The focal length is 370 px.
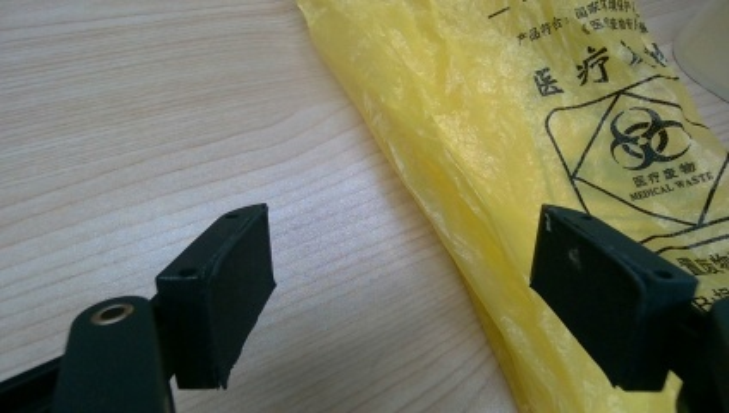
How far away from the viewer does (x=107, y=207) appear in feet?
0.438

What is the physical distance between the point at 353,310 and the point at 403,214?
1.59 inches

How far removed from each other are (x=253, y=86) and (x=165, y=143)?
0.044m

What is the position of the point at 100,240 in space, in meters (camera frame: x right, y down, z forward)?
(-0.092, 0.011, 0.128)

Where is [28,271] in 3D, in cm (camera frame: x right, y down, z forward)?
(-11.1, 2.1, 12.2)

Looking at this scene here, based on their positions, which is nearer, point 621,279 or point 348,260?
point 621,279

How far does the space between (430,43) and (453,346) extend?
5.13 inches

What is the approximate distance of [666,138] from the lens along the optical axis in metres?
0.152

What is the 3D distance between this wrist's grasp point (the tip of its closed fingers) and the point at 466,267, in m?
0.026

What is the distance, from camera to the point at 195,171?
5.61 inches

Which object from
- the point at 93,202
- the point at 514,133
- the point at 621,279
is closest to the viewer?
the point at 621,279

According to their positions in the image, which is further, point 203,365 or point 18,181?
point 18,181

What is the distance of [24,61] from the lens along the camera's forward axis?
159 mm

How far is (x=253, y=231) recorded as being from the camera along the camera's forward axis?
3.38 inches

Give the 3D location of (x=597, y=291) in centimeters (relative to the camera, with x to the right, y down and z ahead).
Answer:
(4.6, 1.7, 7.3)

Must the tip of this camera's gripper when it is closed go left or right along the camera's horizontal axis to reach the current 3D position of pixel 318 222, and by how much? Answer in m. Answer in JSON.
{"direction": "left", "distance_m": 0.027}

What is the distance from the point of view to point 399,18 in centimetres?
17.5

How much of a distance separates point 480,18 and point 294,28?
0.090m

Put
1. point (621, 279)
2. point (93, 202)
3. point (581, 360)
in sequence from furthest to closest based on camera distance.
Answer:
point (93, 202) → point (581, 360) → point (621, 279)

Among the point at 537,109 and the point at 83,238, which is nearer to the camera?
the point at 83,238

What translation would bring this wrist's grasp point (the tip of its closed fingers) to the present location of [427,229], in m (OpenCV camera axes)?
(0.014, 0.001, 0.026)

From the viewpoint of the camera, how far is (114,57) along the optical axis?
6.47 inches

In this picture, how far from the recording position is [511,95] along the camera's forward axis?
0.541ft

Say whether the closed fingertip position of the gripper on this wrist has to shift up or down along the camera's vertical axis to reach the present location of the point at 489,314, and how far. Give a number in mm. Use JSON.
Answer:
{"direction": "down", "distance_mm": 27}

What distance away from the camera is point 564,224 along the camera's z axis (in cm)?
8.3

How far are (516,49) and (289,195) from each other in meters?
0.125

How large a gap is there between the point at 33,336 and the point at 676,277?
164mm
